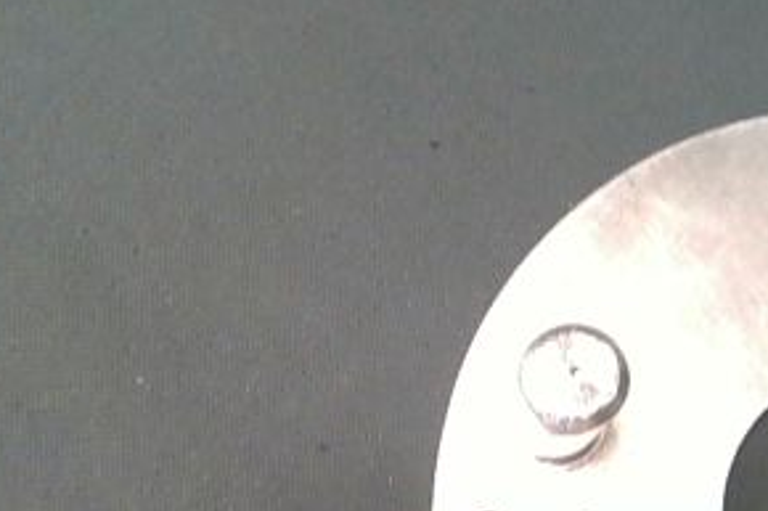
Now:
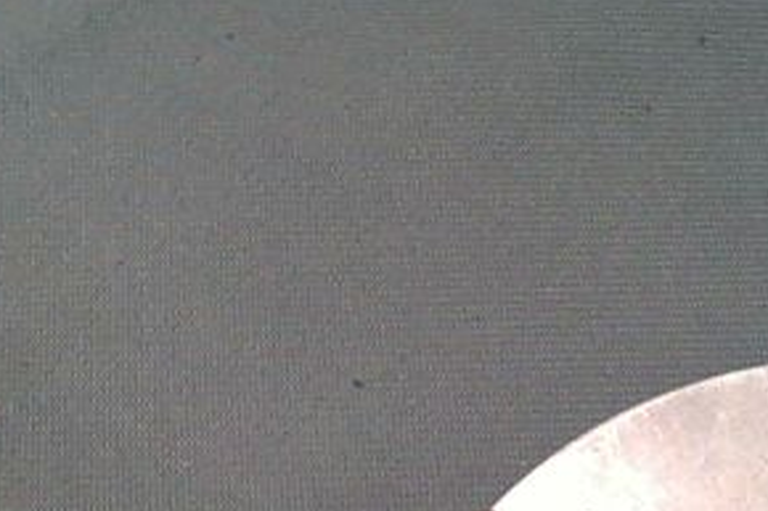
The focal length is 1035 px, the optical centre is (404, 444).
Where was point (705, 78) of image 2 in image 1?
out of view
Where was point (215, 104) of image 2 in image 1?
out of view
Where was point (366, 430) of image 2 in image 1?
[443, 180]
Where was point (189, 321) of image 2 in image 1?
[293, 96]
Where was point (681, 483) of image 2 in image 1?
[701, 209]
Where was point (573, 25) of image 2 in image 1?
out of view
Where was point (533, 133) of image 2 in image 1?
out of view
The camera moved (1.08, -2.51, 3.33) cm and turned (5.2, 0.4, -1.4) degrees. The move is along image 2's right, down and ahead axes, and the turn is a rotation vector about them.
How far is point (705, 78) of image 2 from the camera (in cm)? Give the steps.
In image 1: out of view, so can't triangulate
Estimated depth ≈ 15.0 cm
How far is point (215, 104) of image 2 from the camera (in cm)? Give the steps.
In image 1: out of view, so can't triangulate
Estimated depth ≈ 14.7 cm
